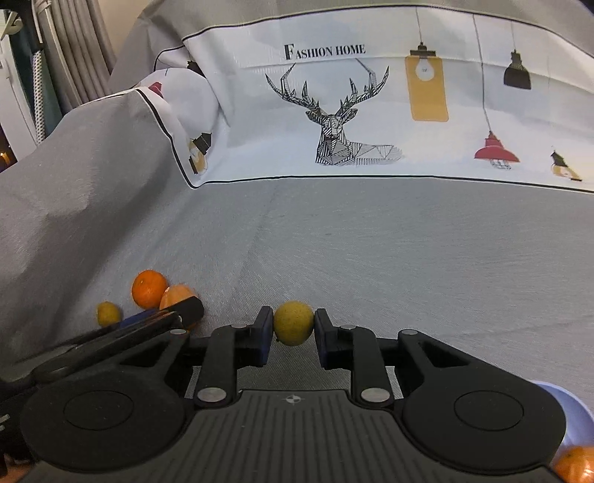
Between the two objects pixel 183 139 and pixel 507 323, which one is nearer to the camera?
pixel 507 323

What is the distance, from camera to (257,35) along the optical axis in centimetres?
35.1

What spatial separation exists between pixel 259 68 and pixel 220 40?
0.09m

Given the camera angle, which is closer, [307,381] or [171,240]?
[307,381]

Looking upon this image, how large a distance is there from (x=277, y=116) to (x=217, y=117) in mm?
104

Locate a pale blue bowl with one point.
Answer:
(574, 416)

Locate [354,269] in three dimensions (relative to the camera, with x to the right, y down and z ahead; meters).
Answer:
(0.053, 0.017, 0.238)

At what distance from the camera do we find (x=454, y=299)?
19.6 cm

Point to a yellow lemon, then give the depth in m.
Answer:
(294, 323), 0.127 m

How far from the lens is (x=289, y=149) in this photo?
1.340 ft

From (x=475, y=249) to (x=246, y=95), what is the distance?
0.39m

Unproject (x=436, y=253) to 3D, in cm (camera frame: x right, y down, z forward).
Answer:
(13.1, 0.4, 23.2)

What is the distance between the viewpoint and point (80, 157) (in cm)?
21.3

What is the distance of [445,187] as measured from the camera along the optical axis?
0.29 m

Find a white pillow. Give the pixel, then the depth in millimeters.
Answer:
(353, 112), 390 millimeters

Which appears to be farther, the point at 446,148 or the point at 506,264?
the point at 446,148

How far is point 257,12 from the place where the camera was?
332mm

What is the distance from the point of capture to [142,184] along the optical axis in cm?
29.4

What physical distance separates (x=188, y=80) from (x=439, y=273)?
44.6cm

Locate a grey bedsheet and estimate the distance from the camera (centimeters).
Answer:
(371, 242), 25.6 centimeters

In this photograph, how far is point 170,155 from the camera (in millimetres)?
339
